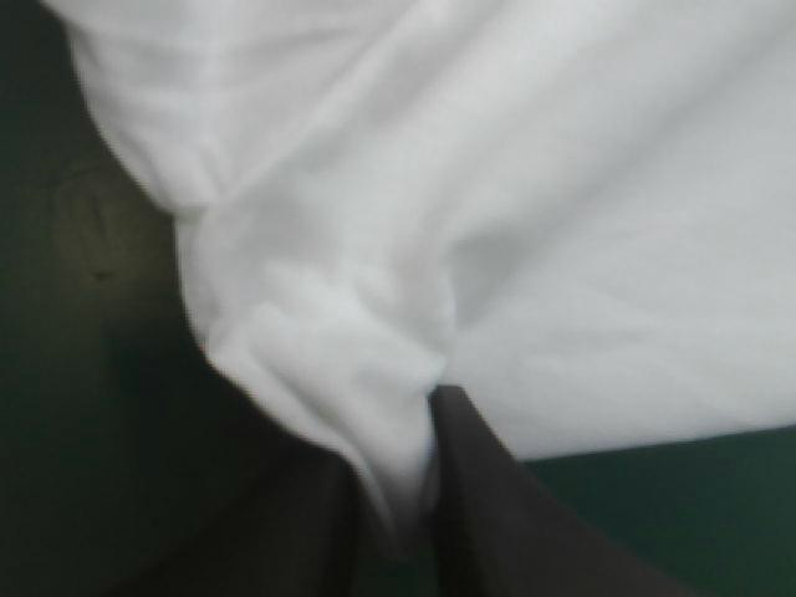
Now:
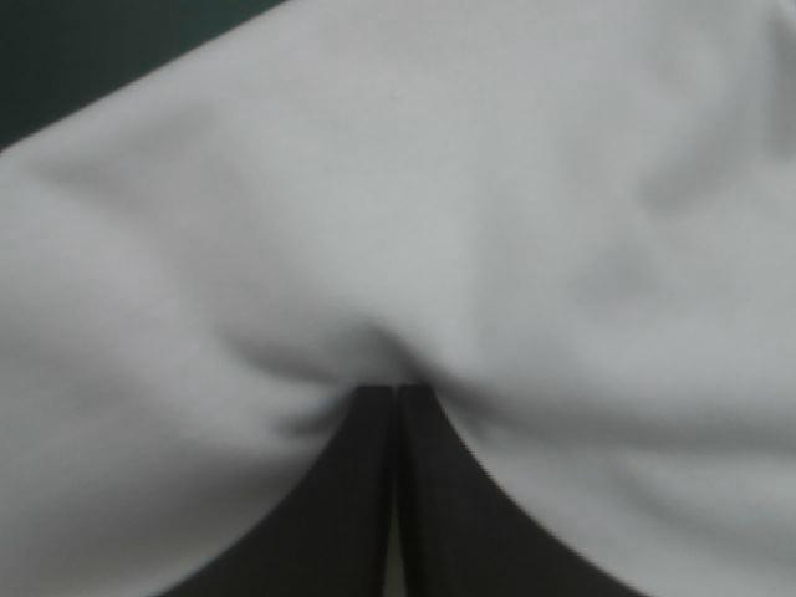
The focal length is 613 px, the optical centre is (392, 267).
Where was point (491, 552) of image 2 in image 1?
on the gripper
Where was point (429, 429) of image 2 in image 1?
on the gripper
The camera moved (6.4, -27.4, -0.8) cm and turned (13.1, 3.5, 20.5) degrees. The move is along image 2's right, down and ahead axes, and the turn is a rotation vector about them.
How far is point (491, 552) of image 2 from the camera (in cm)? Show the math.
Match in image 1: it moves with the camera, so can't triangulate
Depth ≈ 6.6 cm
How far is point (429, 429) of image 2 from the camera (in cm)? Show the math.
Match in image 1: it moves with the camera, so can't triangulate
Depth ≈ 9.6 cm
